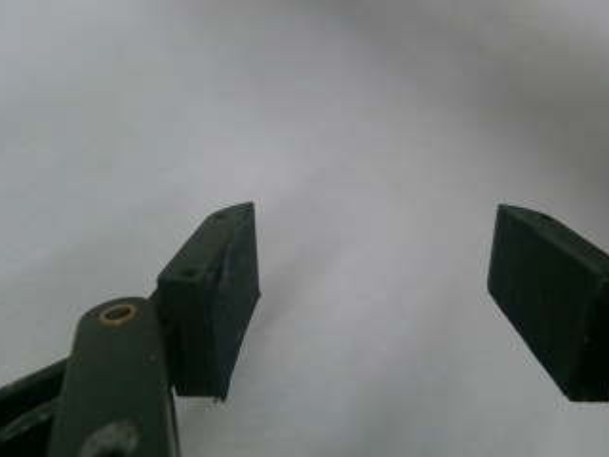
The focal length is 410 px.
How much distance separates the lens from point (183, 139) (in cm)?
15.9

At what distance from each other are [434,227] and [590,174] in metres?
0.12

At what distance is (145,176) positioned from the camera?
150 mm

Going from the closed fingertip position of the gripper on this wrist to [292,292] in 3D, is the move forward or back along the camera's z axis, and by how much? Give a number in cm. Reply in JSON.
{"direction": "forward", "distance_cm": 3.8}

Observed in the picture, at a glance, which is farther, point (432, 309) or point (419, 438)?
point (432, 309)

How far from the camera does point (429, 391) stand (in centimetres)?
14.8

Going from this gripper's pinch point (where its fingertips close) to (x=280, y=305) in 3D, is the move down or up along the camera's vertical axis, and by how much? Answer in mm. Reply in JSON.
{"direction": "down", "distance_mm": 25}

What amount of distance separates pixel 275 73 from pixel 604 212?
0.19 metres

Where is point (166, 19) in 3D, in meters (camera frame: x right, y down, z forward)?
(-0.058, -0.088, 0.178)

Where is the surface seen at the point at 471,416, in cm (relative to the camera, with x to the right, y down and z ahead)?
(6.2, 7.0, 14.9)

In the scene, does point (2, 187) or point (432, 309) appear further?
point (432, 309)

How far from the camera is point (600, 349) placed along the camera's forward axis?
6.7cm

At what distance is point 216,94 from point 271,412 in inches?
4.81

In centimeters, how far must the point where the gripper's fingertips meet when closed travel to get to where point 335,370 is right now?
5.7

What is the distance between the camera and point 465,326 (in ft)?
0.53

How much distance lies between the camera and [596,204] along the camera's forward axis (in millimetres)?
211

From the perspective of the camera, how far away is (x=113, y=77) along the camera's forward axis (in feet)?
0.53

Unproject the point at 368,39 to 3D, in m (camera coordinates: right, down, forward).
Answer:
(0.033, -0.097, 0.209)

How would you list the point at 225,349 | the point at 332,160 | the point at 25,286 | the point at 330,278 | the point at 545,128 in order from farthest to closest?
the point at 545,128 → the point at 332,160 → the point at 330,278 → the point at 25,286 → the point at 225,349

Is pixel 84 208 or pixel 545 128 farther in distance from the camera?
pixel 545 128

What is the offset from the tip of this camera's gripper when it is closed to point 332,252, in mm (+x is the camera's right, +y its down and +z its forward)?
(-7, 7, 48)

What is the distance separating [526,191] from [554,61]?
111 millimetres

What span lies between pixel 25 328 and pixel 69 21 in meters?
0.12

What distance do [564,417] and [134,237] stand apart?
0.18 metres

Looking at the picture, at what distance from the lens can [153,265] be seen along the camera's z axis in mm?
140

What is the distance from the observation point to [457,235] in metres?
0.18

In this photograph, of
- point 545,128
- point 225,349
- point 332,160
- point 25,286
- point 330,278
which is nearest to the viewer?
point 225,349
